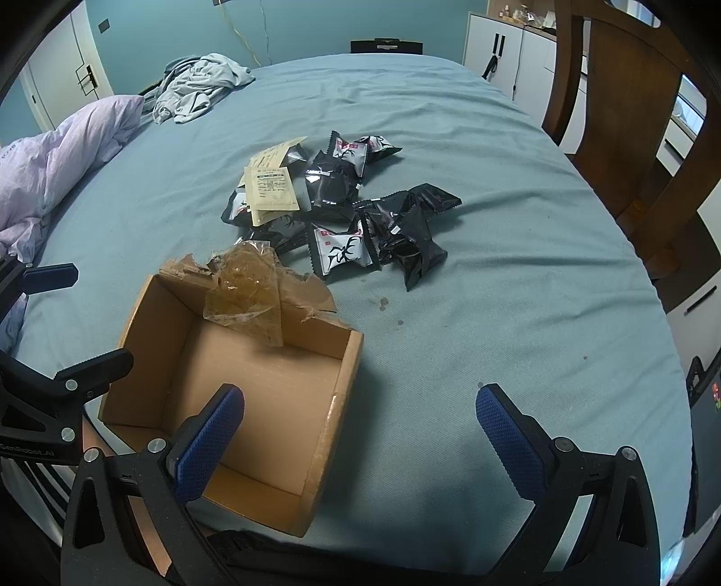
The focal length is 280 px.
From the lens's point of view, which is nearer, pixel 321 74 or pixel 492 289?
pixel 492 289

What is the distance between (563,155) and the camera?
37.1cm

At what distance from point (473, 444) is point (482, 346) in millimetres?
84

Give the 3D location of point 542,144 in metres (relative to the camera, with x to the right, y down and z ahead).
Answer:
(0.347, -0.307, 0.378)

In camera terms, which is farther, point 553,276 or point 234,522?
point 553,276

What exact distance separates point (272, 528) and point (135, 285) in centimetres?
31.2

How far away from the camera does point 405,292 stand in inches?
9.81

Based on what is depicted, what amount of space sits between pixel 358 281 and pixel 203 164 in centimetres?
34.2

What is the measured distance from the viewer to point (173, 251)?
27.9 cm

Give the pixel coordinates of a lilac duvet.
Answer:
(54, 158)

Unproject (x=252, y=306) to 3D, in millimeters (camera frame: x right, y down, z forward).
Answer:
(-70, 1, 172)

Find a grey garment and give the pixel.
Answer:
(198, 86)

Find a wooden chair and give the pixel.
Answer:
(631, 113)

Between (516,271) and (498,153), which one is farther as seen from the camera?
(498,153)

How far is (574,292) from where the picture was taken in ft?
0.784

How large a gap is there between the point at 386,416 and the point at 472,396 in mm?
71

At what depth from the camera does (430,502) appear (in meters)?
0.169

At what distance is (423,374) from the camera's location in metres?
0.217

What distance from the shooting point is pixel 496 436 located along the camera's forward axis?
3.44 inches

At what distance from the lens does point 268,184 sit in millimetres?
246
